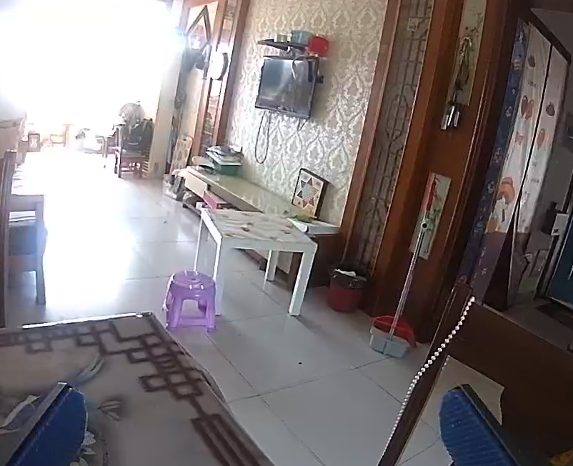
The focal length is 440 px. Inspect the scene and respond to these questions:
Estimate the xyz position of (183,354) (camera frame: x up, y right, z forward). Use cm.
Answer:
(-19.4, -16.3, 67.1)

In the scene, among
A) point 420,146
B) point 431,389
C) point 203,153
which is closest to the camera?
point 431,389

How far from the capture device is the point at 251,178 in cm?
393.4

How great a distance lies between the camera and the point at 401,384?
6.629 feet

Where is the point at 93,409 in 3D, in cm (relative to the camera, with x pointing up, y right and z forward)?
(-22.6, -24.8, 49.6)

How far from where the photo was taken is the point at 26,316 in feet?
6.108

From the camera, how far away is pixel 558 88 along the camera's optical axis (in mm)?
2701

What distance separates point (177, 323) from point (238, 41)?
3.040 meters

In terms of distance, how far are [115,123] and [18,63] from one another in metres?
2.040

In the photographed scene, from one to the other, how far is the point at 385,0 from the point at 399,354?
7.356ft

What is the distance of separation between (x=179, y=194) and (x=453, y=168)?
285.4cm

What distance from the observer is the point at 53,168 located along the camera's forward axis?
14.620ft

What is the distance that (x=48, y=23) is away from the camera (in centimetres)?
414.6

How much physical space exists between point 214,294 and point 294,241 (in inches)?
20.37

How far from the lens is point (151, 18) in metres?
4.930

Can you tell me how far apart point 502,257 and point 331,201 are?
1.335 meters

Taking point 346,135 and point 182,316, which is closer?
point 182,316

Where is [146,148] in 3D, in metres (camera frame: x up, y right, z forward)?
(1.043, -1.673, 5.073)

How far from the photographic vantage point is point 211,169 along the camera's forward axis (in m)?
4.116

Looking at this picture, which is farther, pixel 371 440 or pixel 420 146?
pixel 420 146

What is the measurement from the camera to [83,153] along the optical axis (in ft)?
16.471

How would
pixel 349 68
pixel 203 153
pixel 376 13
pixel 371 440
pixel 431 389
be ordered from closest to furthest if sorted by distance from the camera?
pixel 431 389
pixel 371 440
pixel 376 13
pixel 349 68
pixel 203 153
